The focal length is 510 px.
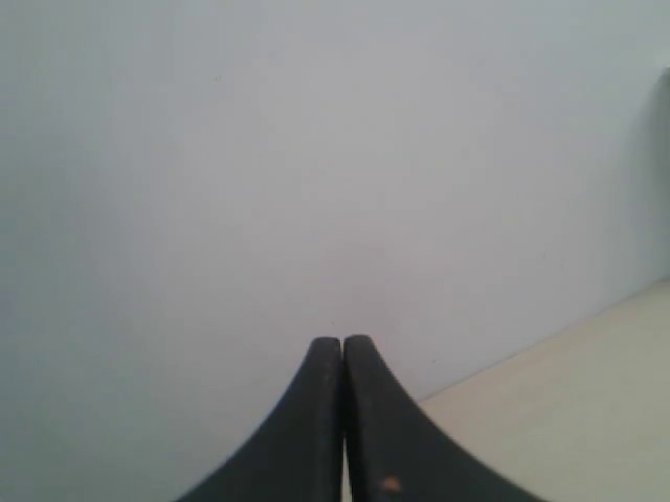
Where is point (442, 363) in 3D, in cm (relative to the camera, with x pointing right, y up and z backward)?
(15.1, -18.4, -72.0)

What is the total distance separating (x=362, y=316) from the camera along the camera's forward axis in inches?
28.35

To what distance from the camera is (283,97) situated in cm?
65.6

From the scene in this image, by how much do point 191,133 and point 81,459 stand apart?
1.889 ft

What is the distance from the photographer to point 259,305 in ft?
2.426

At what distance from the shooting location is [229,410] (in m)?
0.790

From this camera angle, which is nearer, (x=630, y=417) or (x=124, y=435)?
(x=630, y=417)

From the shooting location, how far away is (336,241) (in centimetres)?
69.7

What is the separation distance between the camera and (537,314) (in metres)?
0.682

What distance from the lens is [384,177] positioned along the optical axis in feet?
2.180

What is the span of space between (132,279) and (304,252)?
10.21 inches

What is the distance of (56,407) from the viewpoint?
0.831 metres

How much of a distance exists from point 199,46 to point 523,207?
455mm

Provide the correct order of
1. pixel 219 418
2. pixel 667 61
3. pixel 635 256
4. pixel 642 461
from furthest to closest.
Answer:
1. pixel 219 418
2. pixel 635 256
3. pixel 667 61
4. pixel 642 461

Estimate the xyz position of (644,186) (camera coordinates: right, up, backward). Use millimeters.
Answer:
(372, 53, -623)

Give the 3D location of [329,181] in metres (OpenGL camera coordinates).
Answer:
(-0.005, 0.065, -0.677)

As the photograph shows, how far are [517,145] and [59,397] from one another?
30.67 inches

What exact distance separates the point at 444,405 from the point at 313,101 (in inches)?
16.81

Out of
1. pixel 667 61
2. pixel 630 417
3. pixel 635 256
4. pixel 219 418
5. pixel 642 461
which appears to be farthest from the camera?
pixel 219 418

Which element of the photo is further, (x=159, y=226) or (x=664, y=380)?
(x=159, y=226)

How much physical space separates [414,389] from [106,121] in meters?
0.561

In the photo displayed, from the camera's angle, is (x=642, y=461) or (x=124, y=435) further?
(x=124, y=435)

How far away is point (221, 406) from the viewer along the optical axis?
2.594 feet
